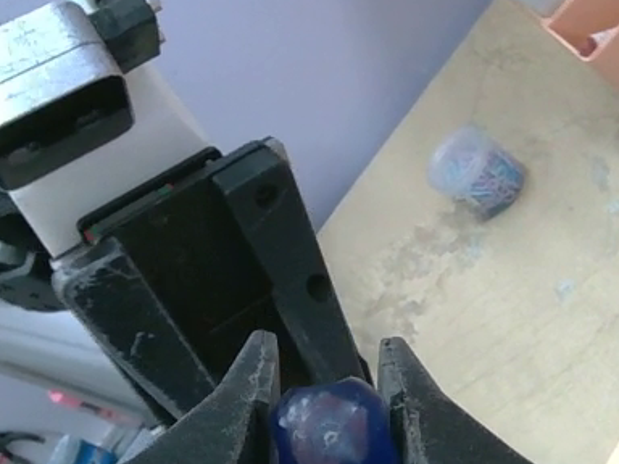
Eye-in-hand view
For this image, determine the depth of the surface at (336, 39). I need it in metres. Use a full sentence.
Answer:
In camera coordinates, the surface at (336, 39) has a depth of 0.755 m.
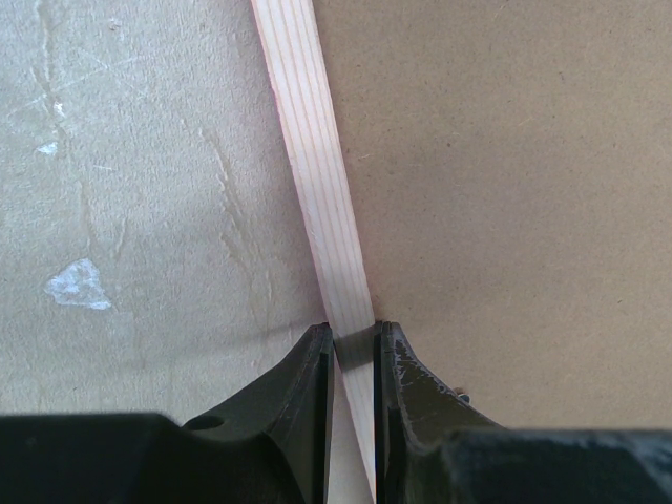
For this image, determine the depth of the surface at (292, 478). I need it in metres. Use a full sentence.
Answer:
In camera coordinates, the surface at (292, 478) has a depth of 0.068 m.
